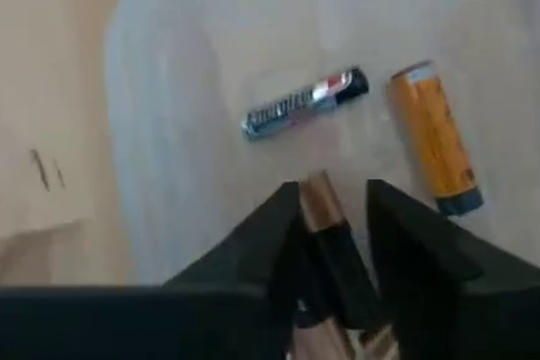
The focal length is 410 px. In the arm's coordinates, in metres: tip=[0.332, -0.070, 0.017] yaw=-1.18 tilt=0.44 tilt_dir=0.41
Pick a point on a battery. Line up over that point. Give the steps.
Battery: pixel (331, 237)
Spot straight below the gripper: (334, 200)
Error right in the image ≈ -0.001 m
Error up in the image ≈ -0.010 m
Image right, in the arm's axes = (cos(yaw), sin(yaw)) = (cos(-1.18), sin(-1.18)) = (0.381, -0.925)
Image up, in the arm's axes = (-sin(yaw), cos(yaw)) = (0.925, 0.381)
Move = error right * image right + error up * image up = -0.001 * (0.381, -0.925) + (-0.010) * (0.925, 0.381) = (-0.010, -0.003) m
Goal = tip + move = (0.332, -0.070) + (-0.010, -0.003) = (0.322, -0.073) m
Distance to move = sqrt((-0.010)^2 + (-0.003)^2) = 0.010 m
Lined up to begin with (within 0.02 m)? 0.010 < 0.02, so yes
